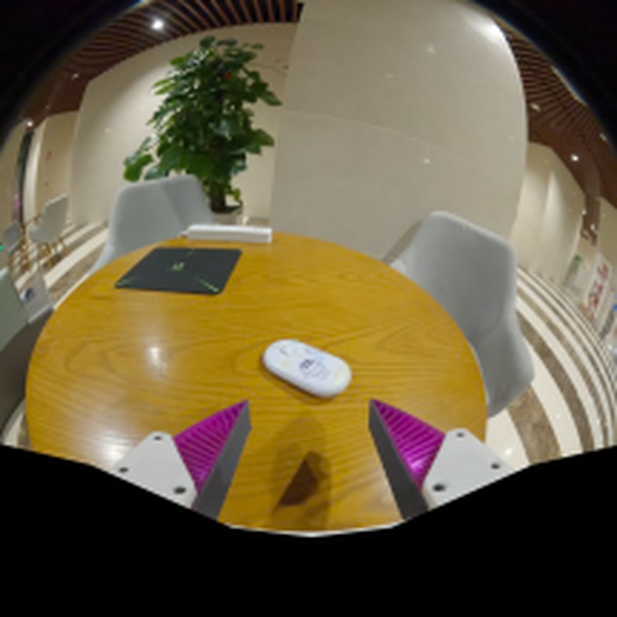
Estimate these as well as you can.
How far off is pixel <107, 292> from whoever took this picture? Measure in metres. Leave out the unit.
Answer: 0.371
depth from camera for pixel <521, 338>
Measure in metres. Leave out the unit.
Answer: 0.646
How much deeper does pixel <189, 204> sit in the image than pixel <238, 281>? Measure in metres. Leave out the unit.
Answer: 0.629
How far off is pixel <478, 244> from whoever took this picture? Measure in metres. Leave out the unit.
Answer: 0.883
